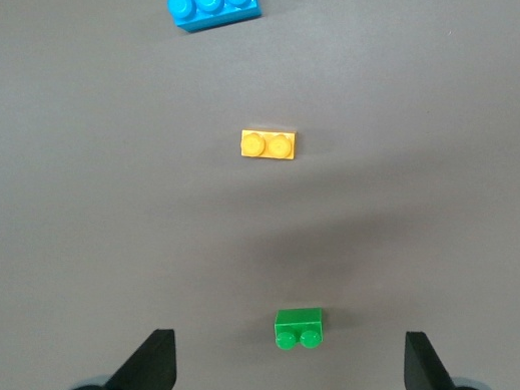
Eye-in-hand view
> With the picture turned half a revolution, where would the blue three-stud brick seen at <214, 5> lie relative to the gripper, left or right?
right
> With left and right reversed by mistake, which of the green two-stud brick seen at <297, 326> or the blue three-stud brick seen at <214, 5> would be picked as 'the one on the right'?
the blue three-stud brick
> If this picture were rotated 90 degrees clockwise, which of the yellow block seen at <258, 143> or the blue three-stud brick seen at <214, 5> would be further left?
the yellow block
